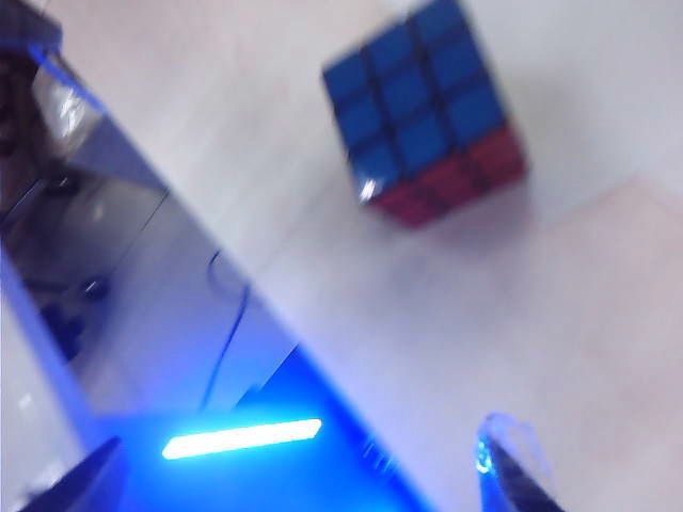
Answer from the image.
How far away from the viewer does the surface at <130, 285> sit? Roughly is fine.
approximately 146 centimeters

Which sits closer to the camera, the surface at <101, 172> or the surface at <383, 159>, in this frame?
the surface at <383, 159>

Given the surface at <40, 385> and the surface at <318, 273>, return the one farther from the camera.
the surface at <40, 385>

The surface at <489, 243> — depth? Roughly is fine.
approximately 21 centimeters

